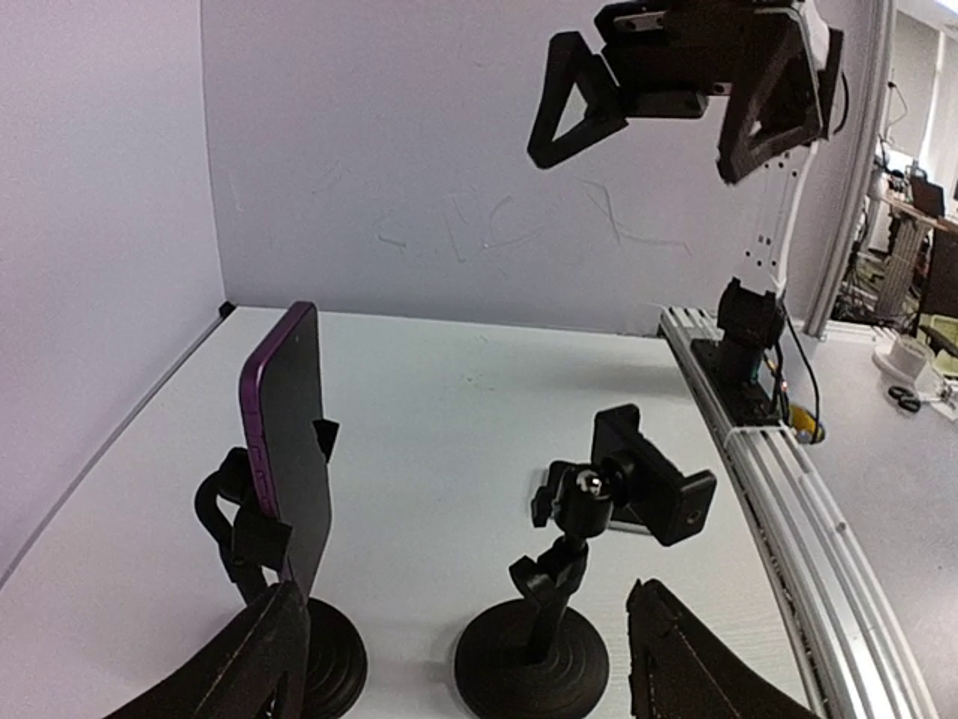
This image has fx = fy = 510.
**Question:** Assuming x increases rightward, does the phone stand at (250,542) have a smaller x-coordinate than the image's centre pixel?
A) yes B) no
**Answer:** A) yes

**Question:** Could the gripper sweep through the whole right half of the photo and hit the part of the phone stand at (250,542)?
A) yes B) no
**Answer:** B) no

